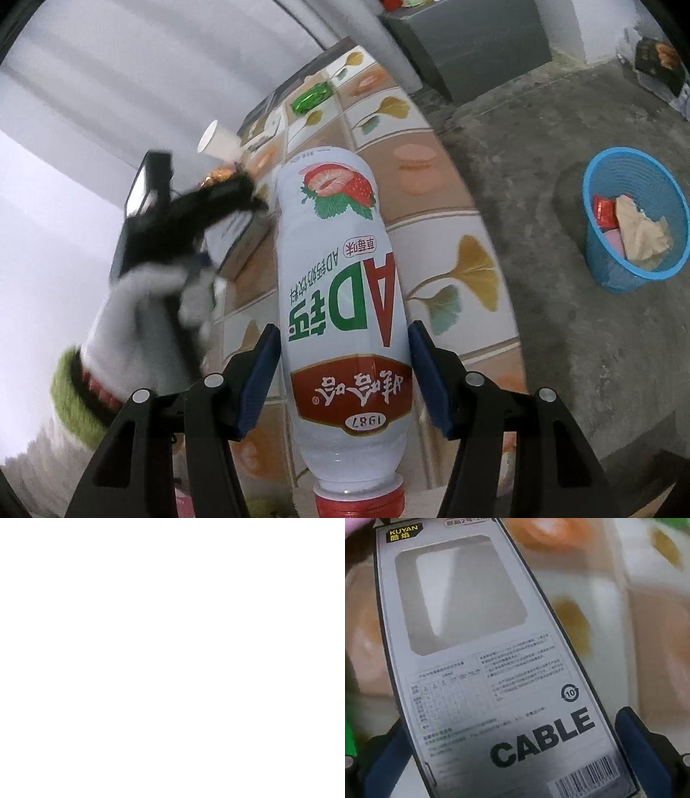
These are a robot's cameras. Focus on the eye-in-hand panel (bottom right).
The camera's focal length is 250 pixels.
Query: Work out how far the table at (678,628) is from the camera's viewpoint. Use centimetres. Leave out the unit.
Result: 13.8
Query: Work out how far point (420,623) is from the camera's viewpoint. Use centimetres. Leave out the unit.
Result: 9.8
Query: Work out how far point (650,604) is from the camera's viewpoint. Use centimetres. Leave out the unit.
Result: 14.3
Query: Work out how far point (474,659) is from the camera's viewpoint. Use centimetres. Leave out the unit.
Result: 9.7
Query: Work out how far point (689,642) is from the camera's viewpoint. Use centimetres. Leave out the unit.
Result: 13.5
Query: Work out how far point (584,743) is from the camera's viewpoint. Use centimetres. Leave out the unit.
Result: 9.0
